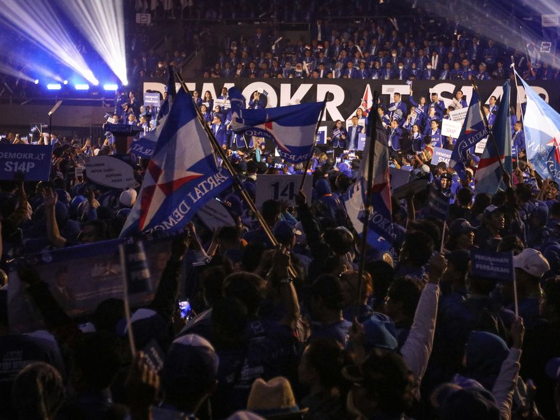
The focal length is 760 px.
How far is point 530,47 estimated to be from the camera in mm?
24688

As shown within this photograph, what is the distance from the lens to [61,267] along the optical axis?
4.00 m

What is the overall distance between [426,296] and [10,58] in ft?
98.7

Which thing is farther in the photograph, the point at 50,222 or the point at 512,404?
the point at 50,222

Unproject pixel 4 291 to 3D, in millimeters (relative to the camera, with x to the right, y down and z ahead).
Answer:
(-1589, 472, 4392)

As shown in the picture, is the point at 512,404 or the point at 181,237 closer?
the point at 512,404

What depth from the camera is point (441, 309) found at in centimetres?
443

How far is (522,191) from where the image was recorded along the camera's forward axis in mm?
9176

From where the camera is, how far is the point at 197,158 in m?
5.15

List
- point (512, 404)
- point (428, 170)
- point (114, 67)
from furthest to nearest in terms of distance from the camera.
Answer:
point (114, 67)
point (428, 170)
point (512, 404)

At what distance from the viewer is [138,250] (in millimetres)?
3694

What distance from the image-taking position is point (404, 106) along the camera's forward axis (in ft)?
73.6

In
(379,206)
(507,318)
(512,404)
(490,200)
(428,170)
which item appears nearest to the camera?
(512,404)

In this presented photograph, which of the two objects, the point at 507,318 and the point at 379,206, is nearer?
the point at 507,318

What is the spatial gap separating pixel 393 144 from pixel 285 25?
888 cm

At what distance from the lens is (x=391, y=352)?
2969mm

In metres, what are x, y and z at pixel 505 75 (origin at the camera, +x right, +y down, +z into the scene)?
(7.04, -4.20, 23.46)

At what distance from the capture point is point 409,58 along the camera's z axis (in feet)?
79.6

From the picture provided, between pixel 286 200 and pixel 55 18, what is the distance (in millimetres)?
25904

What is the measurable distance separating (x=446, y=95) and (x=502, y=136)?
13.5 meters

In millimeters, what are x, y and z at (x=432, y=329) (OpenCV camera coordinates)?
(749, 586, 3702)

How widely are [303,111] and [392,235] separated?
435 centimetres

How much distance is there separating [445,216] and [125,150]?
1047cm
